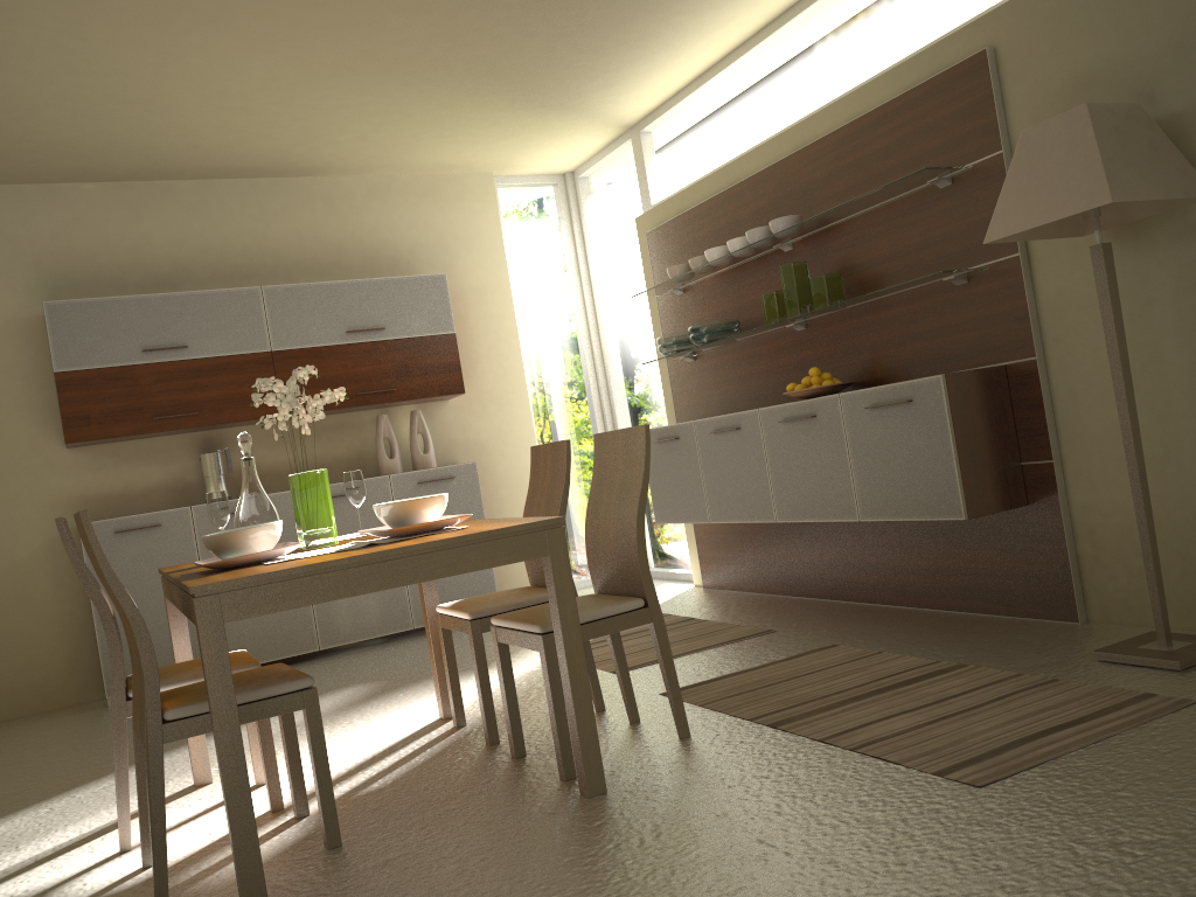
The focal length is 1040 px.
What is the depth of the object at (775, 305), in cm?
514.5
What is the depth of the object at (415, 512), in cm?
319.7
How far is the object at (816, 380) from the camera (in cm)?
491.8
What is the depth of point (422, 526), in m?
3.179
